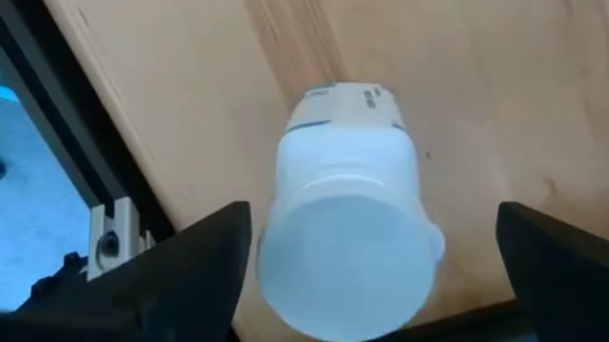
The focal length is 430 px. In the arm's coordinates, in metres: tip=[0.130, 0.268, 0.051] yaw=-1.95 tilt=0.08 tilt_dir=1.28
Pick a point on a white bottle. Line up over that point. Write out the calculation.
White bottle: pixel (353, 244)
Where the gripper would land: (383, 218)
Error right in the picture ≈ -0.006 m
Error up in the picture ≈ 0.006 m, after correcting for the viewing angle (in raw pixels, the point is below the landing spot)
Picture right, in the arm's axes = (cos(yaw), sin(yaw)) = (cos(-1.95), sin(-1.95)) = (-0.370, -0.929)
Picture up, in the arm's axes = (-sin(yaw), cos(yaw)) = (0.929, -0.370)
Move = error right × picture right + error up × picture up = -0.006 × (-0.370, -0.929) + 0.006 × (0.929, -0.370) = (0.008, 0.003) m
Target = tip + move = (0.130, 0.268) + (0.008, 0.003) = (0.138, 0.271) m
Length of the move = √(0.008² + 0.003²) = 0.009 m
Lined up before moving (within 0.02 m)? 0.009 < 0.02, so yes
